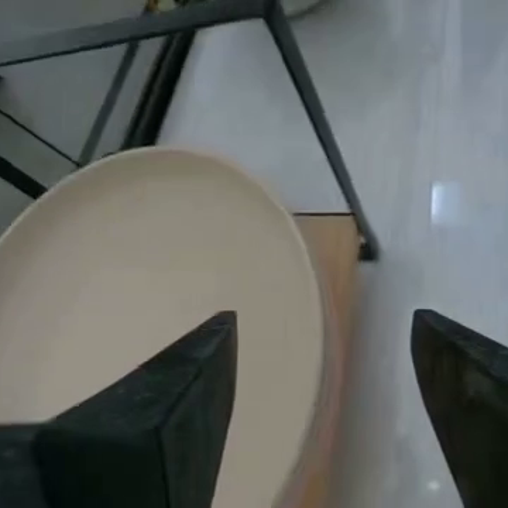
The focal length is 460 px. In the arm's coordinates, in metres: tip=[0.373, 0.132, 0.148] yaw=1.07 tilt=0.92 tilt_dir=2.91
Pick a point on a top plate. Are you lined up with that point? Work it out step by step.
Top plate: pixel (126, 295)
Going straight down, the gripper lands at: (404, 436)
Gap right in the image ≈ -0.135 m
Gap up in the image ≈ 0.071 m
Image right, in the arm's axes = (cos(yaw), sin(yaw)) = (cos(1.07), sin(1.07)) = (0.480, 0.877)
Image up, in the arm's axes = (-sin(yaw), cos(yaw)) = (-0.877, 0.480)
Move = gap right × image right + gap up × image up = -0.135 × (0.480, 0.877) + 0.071 × (-0.877, 0.480) = (-0.127, -0.084) m
Goal = tip + move = (0.373, 0.132) + (-0.127, -0.084) = (0.246, 0.048) m
Distance to move = √((-0.127)² + (-0.084)²) = 0.152 m
Lined up (within 0.02 m)? 0.152 ≥ 0.02, so no
